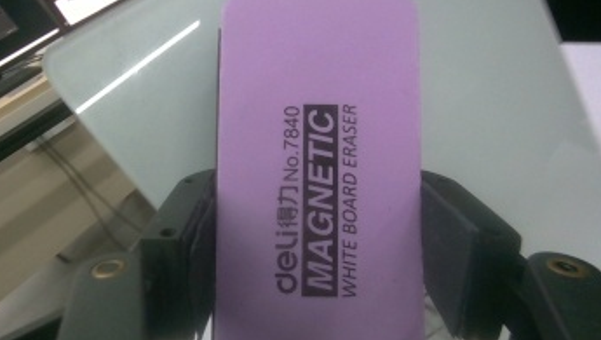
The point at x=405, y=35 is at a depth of 0.087 m.
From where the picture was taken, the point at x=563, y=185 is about 0.215 m away.
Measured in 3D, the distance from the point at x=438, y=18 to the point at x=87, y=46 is 0.148 m.
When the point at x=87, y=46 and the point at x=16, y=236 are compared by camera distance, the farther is the point at x=16, y=236.
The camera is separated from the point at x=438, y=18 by 0.178 m.
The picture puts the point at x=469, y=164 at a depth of 0.183 m.
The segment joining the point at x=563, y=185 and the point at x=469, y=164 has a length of 0.072 m.
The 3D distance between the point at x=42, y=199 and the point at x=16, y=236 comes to 0.149 m.
